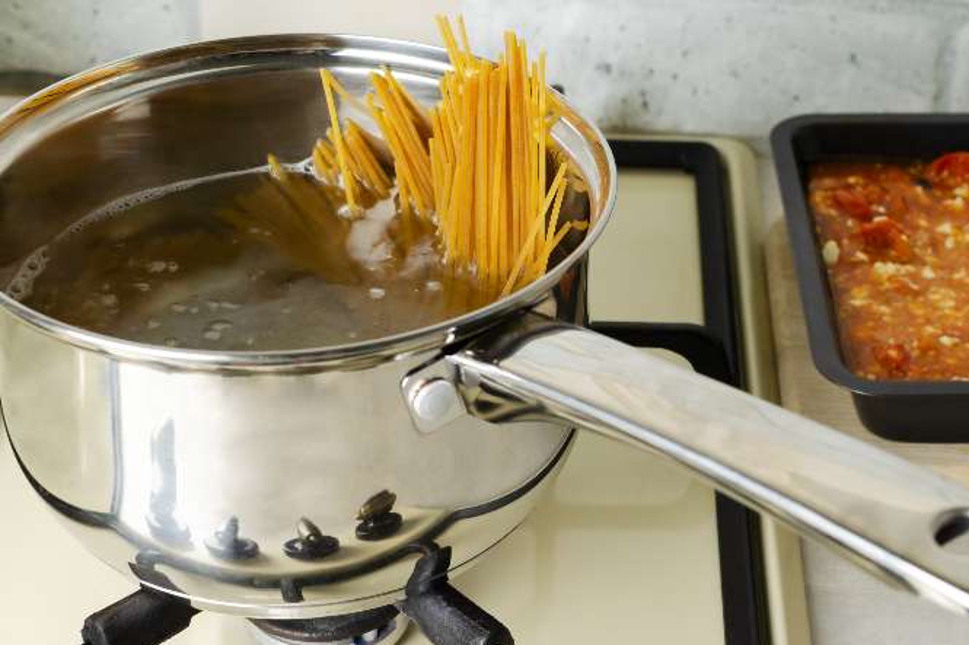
### Compute the norm of the vector from the burner cap at pixel (331,638) to the handle hanging hole at pixel (968,533). I need it in cm.
23.5

### Find the distance between the handle hanging hole and the camera. I need it in cm.
47.3

### What distance separates the saucepan handle from the camera? I need it in cm.
48.4

### distance from camera to the burner cap? I need it in cm.
61.6

### camera to the spot at (663,577) distance pls
I need it in cm.
67.0

